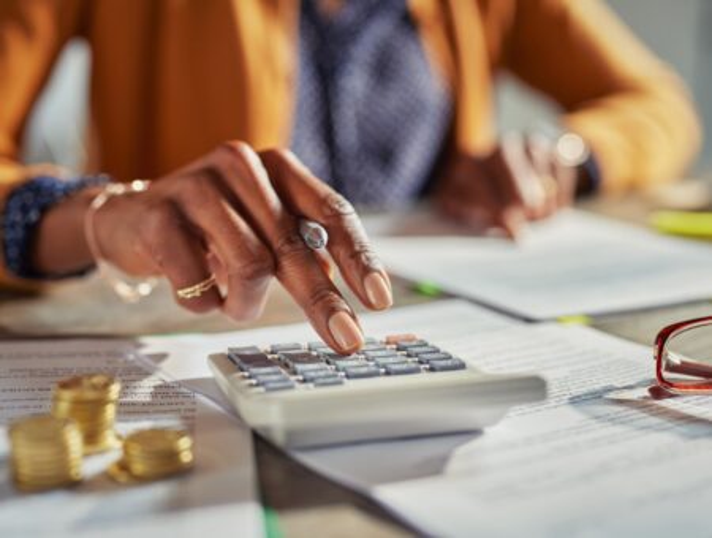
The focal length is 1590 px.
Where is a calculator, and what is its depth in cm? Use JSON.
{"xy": [364, 391], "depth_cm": 57.0}
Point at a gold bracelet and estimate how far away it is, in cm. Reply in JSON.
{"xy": [105, 266], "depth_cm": 79.5}
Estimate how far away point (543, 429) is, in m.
0.59
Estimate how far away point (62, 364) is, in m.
0.67
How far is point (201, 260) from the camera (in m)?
0.70
